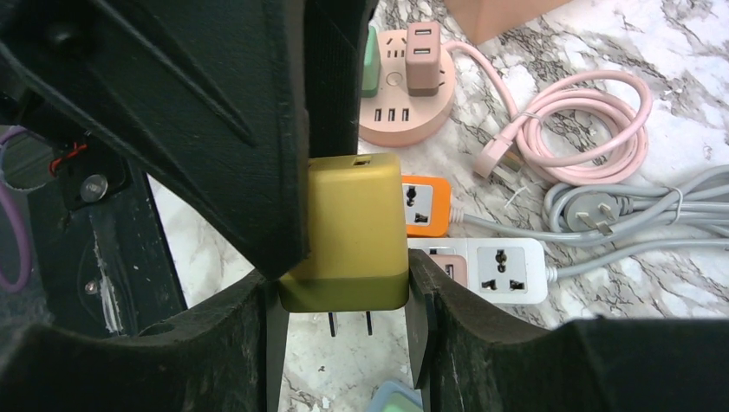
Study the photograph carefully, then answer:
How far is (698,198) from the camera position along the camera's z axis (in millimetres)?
276

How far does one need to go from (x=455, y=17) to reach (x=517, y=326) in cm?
38.0

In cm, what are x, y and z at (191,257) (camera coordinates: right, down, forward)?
(-16.1, 4.8, 34.8)

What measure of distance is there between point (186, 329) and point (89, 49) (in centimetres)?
5.7

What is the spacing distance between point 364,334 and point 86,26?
0.277 meters

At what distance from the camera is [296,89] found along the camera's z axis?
8.2 centimetres

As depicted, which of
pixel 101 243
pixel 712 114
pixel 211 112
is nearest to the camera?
pixel 211 112

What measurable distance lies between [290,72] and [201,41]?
18 mm

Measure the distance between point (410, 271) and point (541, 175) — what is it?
24.0 cm

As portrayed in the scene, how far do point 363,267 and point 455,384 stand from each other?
1.76 inches

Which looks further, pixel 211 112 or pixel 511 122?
pixel 511 122

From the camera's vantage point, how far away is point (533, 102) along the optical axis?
0.321 meters

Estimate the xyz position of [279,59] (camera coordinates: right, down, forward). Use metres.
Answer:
(-0.017, -0.030, 0.076)

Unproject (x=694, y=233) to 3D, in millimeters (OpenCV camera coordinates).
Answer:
(254, 21, 284)

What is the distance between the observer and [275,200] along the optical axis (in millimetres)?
90

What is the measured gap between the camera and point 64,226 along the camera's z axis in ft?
1.235

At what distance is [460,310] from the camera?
8.3cm

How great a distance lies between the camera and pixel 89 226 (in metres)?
0.372

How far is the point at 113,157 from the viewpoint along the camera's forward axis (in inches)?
15.19

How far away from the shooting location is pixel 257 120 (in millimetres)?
82

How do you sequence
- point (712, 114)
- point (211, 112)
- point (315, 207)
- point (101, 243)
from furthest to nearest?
point (101, 243), point (712, 114), point (315, 207), point (211, 112)

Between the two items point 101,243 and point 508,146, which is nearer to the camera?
point 508,146
